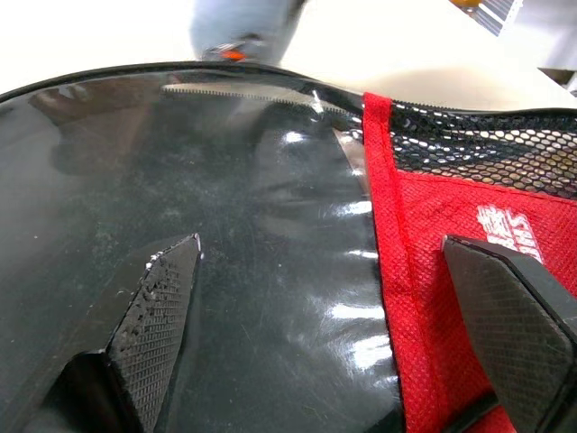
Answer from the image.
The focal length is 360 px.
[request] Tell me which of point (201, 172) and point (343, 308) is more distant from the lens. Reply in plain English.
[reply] Point (201, 172), it's more distant.
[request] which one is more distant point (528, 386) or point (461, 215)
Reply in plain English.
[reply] Point (461, 215) is the farther one.
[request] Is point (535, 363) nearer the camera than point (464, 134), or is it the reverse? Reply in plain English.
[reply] Should be point (535, 363).
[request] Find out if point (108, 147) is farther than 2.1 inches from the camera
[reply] yes
